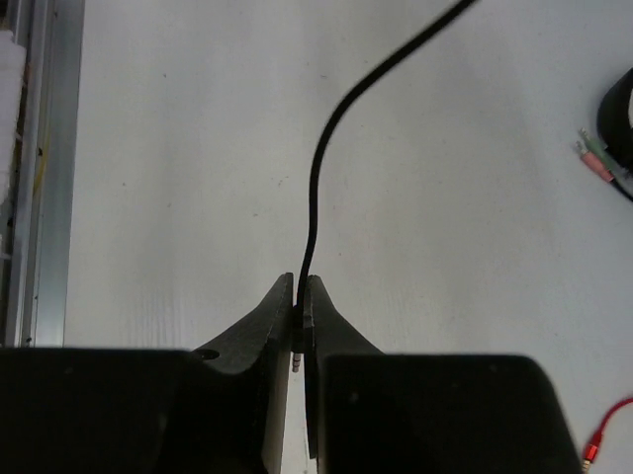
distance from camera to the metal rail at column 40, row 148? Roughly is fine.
30 cm
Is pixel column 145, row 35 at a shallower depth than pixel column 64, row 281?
no
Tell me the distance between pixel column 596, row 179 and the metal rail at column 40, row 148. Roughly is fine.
48 cm
